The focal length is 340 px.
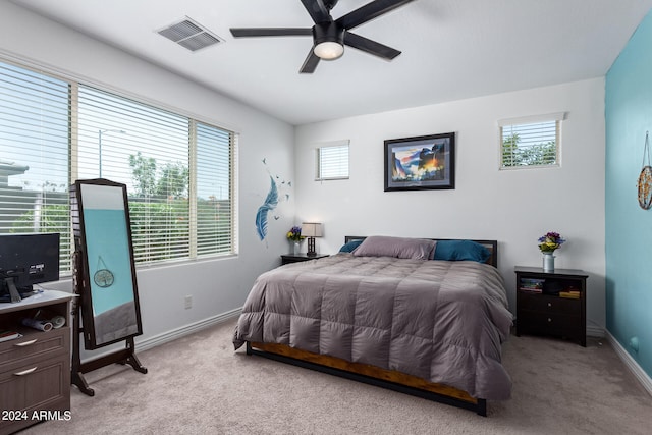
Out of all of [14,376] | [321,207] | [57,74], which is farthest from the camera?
[321,207]

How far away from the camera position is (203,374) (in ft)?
8.57

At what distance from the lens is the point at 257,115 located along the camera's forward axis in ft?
15.4

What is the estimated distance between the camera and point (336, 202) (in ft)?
16.9

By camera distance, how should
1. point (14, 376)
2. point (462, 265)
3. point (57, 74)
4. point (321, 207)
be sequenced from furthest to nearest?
point (321, 207), point (462, 265), point (57, 74), point (14, 376)

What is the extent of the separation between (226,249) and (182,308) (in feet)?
3.08

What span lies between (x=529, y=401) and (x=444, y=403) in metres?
0.58

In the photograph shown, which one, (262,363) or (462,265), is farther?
(462,265)

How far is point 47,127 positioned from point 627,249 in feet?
15.8

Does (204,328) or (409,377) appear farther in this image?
(204,328)

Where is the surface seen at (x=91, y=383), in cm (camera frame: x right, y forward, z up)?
(-173, 248, -123)

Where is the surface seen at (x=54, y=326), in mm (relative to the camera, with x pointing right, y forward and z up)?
(-1693, 2094, -680)

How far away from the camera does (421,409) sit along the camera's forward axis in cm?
212

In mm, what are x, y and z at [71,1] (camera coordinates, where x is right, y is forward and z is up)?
(-1780, 2352, 1512)

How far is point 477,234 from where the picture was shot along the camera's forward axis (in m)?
4.18

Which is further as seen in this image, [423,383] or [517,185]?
[517,185]

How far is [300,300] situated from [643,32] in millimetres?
3349

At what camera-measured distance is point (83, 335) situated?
2.66 metres

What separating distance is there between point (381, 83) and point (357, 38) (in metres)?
1.50

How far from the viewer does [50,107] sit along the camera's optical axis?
2.57 m

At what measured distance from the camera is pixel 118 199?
9.29 ft

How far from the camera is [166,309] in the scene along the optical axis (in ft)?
11.0

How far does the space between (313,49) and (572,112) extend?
123 inches
